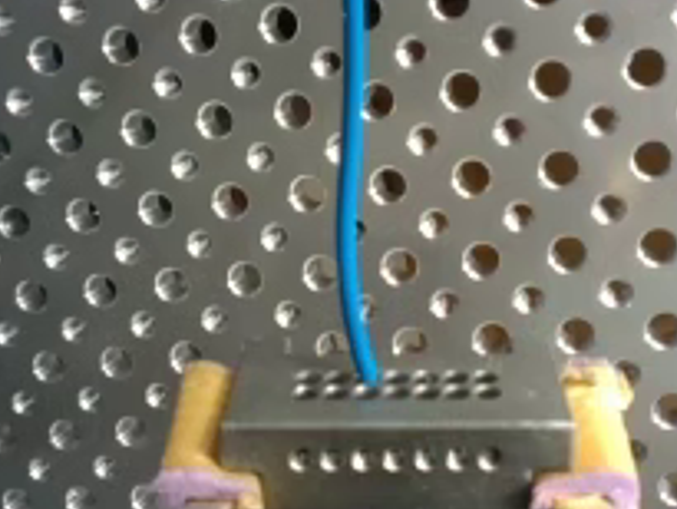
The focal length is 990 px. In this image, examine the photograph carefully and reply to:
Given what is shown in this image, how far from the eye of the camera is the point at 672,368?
227mm

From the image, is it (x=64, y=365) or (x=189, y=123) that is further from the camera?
(x=64, y=365)

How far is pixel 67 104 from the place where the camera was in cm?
24.8

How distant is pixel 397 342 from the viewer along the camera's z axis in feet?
0.81

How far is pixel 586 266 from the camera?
0.23m

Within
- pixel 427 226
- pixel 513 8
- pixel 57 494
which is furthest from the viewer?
pixel 57 494

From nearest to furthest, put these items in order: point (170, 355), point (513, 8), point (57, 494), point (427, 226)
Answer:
point (513, 8) → point (427, 226) → point (170, 355) → point (57, 494)

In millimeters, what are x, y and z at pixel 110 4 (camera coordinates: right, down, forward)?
(-54, -59, 239)

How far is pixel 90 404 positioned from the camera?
0.27 meters

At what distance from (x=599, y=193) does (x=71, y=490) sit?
0.17 metres

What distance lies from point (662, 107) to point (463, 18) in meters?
0.05

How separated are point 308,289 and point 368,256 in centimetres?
1.8

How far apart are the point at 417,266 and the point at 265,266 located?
0.125 feet

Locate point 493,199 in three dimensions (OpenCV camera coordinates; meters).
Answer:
(0.036, -0.013, 0.227)

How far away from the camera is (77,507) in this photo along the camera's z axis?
0.28 m

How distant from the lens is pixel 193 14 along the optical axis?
0.767ft

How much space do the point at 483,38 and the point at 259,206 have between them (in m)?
0.07

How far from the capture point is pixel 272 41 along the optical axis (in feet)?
0.76

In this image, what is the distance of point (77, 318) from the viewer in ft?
0.87

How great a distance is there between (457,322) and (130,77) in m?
0.10

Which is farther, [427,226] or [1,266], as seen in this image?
[1,266]

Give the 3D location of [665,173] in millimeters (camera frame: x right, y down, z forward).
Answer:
(72, -18, 216)
